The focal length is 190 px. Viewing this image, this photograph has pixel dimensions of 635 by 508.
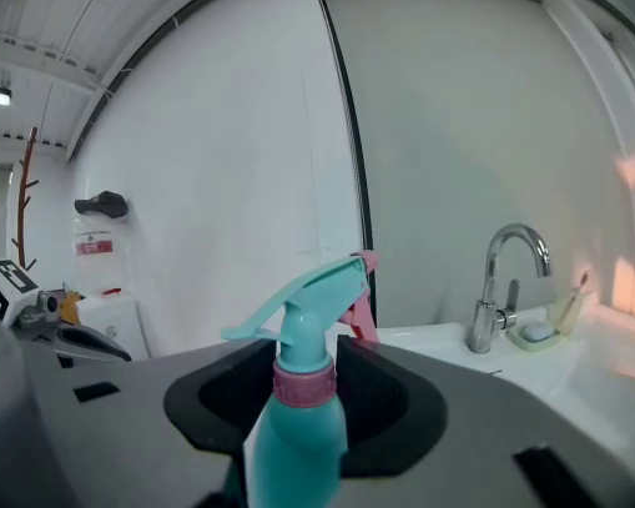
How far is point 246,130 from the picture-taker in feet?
1.588

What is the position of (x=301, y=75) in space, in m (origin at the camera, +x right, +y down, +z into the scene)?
(-0.045, -0.532, 0.428)

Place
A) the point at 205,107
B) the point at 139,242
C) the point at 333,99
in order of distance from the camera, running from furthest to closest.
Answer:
the point at 139,242 → the point at 205,107 → the point at 333,99

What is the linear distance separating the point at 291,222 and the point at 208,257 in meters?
0.305

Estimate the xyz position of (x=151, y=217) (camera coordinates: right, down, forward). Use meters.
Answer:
(-0.709, -0.148, 0.636)

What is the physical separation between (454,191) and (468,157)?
0.425 ft

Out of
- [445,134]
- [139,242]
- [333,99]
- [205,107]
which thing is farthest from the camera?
[139,242]

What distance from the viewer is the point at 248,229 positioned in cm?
49.9

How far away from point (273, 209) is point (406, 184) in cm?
39.7

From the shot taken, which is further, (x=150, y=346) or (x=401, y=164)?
(x=150, y=346)

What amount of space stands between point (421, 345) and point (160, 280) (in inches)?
36.26

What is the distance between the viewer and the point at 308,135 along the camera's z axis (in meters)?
0.436

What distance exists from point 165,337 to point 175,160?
758 mm

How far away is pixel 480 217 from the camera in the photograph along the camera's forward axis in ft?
1.541

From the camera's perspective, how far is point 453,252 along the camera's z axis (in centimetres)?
49.9

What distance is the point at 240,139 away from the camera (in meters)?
0.491

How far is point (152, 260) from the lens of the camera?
64.6 centimetres

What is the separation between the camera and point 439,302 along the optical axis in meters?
0.515

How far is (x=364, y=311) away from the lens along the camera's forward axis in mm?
115

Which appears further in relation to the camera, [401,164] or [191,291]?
[191,291]

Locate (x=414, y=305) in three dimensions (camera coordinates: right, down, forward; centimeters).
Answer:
(29.7, 15.8, 53.5)

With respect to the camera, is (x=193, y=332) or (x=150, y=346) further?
(x=150, y=346)
